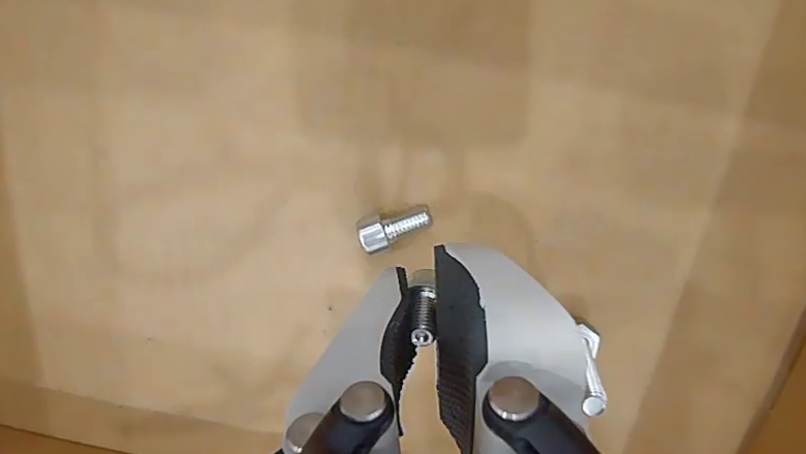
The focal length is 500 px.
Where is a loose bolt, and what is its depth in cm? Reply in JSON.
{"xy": [394, 231], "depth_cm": 14.7}
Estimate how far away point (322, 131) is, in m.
0.15
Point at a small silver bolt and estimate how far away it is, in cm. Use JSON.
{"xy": [420, 308], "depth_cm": 12.4}
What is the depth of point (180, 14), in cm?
13.6
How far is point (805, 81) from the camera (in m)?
0.13
